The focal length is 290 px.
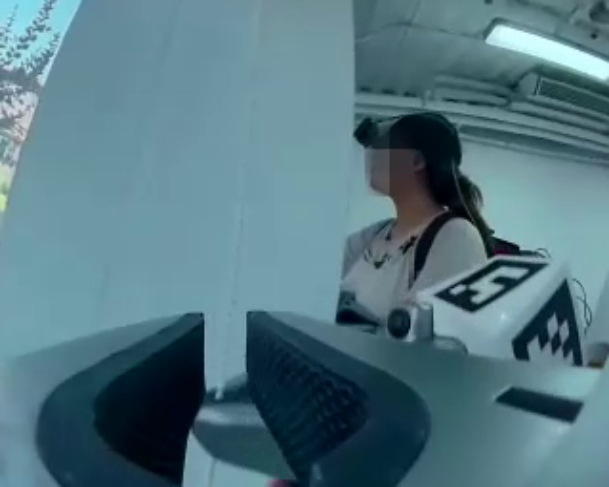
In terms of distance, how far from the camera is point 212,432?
0.12 m

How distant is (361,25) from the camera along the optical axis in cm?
162.0

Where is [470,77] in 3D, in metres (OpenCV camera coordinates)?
(1.433, -1.242, 2.063)

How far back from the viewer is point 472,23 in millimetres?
1498

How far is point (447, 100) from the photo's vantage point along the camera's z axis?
210.8cm

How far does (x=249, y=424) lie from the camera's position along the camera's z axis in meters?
0.12

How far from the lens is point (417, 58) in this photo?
1.92 metres

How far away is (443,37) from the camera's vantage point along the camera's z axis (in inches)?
65.29

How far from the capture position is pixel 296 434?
8.4 centimetres

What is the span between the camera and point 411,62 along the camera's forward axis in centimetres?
196.5
